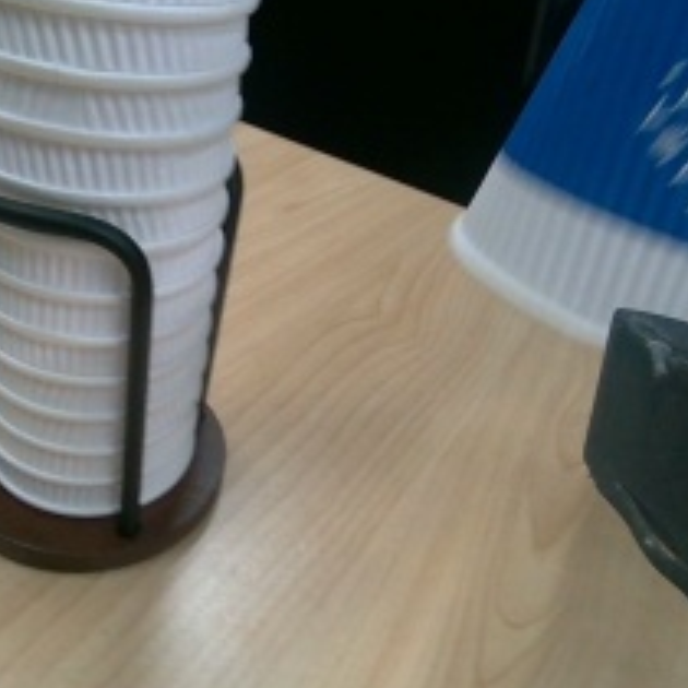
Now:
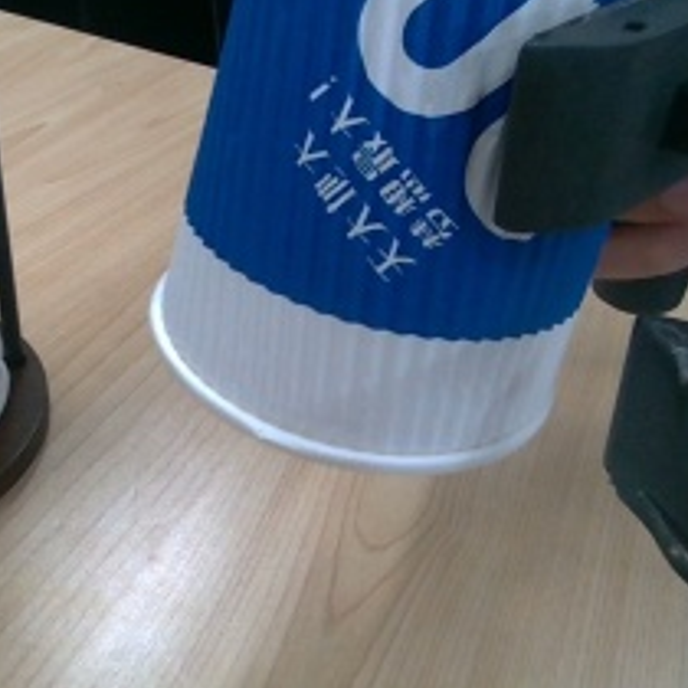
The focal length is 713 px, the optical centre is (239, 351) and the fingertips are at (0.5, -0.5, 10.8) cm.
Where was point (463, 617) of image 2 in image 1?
out of view
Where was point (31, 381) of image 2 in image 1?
[212, 437]
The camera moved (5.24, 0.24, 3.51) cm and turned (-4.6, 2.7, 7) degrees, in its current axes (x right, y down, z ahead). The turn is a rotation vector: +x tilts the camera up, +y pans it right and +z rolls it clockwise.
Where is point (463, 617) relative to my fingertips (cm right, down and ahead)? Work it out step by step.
Match in image 1: out of view, so can't triangulate
Estimated depth ~ 21.0 cm
Right of the camera = (x - centre x) * depth / focal length = (463 - 239) * 21.0 / 713 = 6.6 cm
Down from the camera = (y - centre y) * depth / focal length = (617 - 351) * 21.0 / 713 = 7.8 cm
From the fingertips = (right, down, depth) - fingertips = (6.6, 7.8, 21.0) - (0.5, -0.5, 10.8) = (6.1, 8.3, 10.2) cm
If I closed now, would that point be between the fingertips? no
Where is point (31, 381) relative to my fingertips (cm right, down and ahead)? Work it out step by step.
Match in image 1: (212, 437)
Lens distortion: small
Corrected for the turn = (212, 437) rotated by (4.6, -2.7, -7) degrees = (186, 384)
Shift in x = 186 - 31 = 155 px
Pixels from centre = 186 - 239 = -53 px
Depth = (focal length * move right - pixels from centre * move ahead) / shift = (713 * 5.24 - (-53) * 3.51) / 155 = (3736.12 - (-186.03)) / 155 = 3922.15 / 155 = 25.3 cm
Right of the camera = (x - centre x) * depth / focal length = (31 - 239) * 25.3 / 713 = -7.4 cm
Down from the camera = (y - centre y) * depth / focal length = (381 - 351) * 25.3 / 713 = 1.1 cm
From the fingertips = (right, down, depth) - fingertips = (-7.4, 1.1, 25.3) - (0.5, -0.5, 10.8) = (-7.9, 1.6, 14.5) cm
If I closed now, would that point be between the fingertips? no
